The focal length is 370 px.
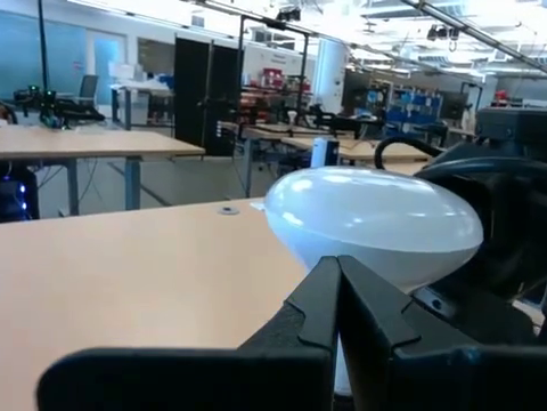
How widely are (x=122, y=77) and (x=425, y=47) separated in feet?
13.270

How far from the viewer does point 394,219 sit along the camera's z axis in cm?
14.2

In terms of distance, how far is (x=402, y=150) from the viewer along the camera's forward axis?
9.315ft

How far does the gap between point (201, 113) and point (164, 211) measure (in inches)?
106.44

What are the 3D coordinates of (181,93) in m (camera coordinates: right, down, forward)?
(-0.861, -1.067, 3.605)

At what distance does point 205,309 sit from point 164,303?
74mm

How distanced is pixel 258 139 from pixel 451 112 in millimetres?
2870

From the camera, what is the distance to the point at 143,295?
68.3 cm

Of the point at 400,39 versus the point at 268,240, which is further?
the point at 400,39

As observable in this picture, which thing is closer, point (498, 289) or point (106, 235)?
point (498, 289)

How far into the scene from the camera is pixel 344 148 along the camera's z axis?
2599mm

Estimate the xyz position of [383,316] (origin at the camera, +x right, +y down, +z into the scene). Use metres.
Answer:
(0.020, 0.021, 0.066)

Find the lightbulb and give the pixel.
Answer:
(378, 230)

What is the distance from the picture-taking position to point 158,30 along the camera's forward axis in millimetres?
4794

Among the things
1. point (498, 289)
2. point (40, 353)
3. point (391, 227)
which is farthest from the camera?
point (40, 353)

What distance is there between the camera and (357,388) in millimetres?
80

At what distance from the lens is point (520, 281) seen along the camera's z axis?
0.200 metres

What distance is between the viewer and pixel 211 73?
3.639 m
